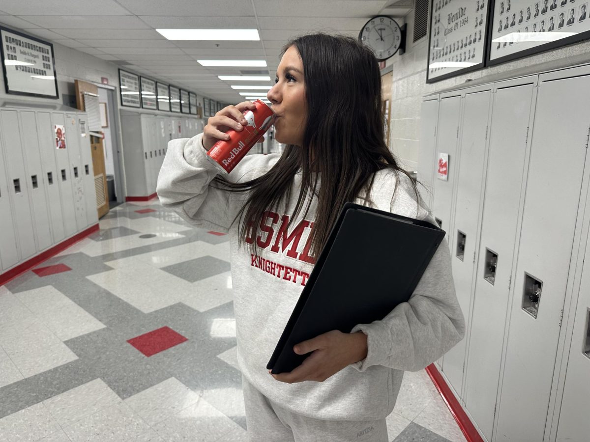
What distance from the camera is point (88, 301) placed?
335cm

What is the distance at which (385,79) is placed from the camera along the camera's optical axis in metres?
4.43

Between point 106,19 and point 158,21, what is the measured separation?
1.69 ft

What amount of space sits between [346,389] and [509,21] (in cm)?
188

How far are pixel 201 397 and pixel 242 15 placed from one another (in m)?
3.50

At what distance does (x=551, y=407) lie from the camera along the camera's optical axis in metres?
1.31

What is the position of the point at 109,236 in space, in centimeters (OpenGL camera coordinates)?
(-252, -22, -541)

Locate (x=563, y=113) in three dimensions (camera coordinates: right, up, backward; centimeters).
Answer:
(83, 33, -124)

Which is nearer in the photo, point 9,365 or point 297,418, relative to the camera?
point 297,418

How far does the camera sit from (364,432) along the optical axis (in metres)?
0.92

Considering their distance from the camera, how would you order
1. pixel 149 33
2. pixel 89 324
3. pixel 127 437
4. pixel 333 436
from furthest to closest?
1. pixel 149 33
2. pixel 89 324
3. pixel 127 437
4. pixel 333 436

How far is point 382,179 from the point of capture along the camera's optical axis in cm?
85

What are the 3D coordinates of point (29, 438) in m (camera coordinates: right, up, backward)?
(-1.24, -1.02, -1.87)

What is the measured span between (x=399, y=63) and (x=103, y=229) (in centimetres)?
462

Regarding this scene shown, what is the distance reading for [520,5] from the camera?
5.86 feet

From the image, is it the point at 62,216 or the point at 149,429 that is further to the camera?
the point at 62,216

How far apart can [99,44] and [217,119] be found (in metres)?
5.60

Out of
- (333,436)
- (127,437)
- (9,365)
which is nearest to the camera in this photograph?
(333,436)

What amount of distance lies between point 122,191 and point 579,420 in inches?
315

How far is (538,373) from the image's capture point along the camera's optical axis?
4.54 ft

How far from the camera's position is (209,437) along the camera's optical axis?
190 cm

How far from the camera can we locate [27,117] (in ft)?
13.5

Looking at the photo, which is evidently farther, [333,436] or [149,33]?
[149,33]
